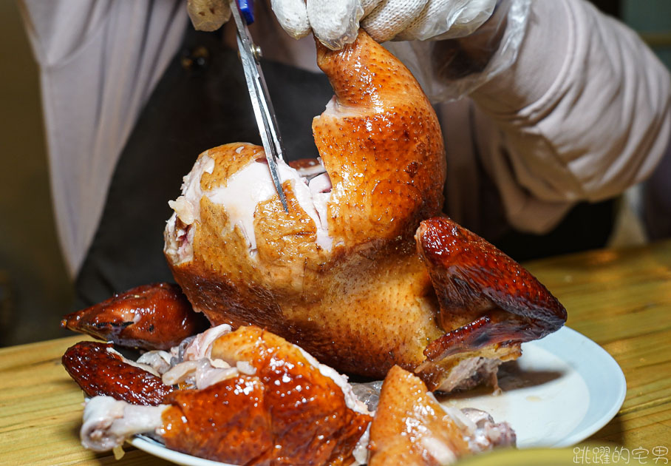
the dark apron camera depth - 0.633 meters.
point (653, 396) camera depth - 0.477 meters.
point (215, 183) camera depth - 0.446 meters.
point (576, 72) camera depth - 0.602 meters.
